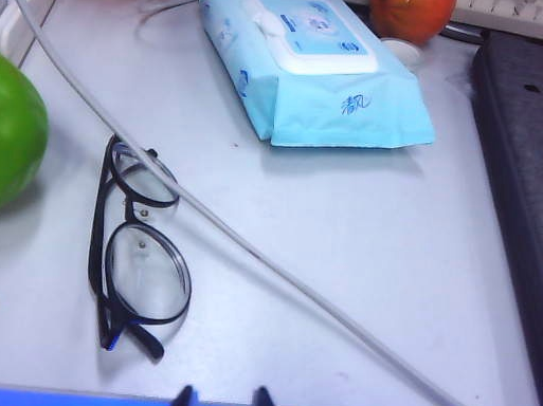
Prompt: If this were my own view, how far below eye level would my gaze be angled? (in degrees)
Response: 45 deg.

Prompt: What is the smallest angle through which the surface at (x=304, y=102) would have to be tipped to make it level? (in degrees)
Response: 32 deg.

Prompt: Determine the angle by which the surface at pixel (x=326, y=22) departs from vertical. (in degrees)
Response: 88 deg.

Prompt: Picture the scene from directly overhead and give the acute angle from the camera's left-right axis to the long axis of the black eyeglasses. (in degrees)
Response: 76 deg.

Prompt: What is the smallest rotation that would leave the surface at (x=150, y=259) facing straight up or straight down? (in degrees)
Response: 3 deg.

